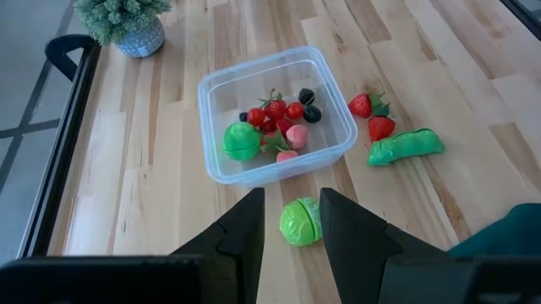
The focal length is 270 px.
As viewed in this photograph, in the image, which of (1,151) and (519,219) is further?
(1,151)

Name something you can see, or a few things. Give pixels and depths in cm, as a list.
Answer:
- green cabbage-like ball [297,221]: 29.0 cm
- long green pod [406,145]: 32.4 cm
- tupperware [275,114]: 37.7 cm

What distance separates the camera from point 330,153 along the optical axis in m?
0.299

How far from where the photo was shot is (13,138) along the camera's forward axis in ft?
5.756

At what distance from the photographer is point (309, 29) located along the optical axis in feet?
1.624

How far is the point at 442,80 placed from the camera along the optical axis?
15.76 inches

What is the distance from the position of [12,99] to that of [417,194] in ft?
8.748

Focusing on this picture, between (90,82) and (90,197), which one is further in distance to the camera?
(90,82)

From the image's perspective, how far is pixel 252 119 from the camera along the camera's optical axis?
0.377 meters

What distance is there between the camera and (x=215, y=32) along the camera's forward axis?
1.766ft

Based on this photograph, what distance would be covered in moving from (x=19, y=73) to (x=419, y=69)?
2.813 metres

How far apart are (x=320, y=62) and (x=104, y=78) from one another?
423mm

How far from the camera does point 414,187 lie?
1.062 ft

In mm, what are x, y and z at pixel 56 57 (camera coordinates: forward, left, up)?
(545, 436, 196)

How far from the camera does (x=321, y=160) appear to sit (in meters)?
0.313

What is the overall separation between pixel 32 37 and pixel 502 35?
3.200 m

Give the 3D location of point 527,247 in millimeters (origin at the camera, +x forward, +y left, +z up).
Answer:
(264, -247, -90)

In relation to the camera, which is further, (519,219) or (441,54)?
(441,54)
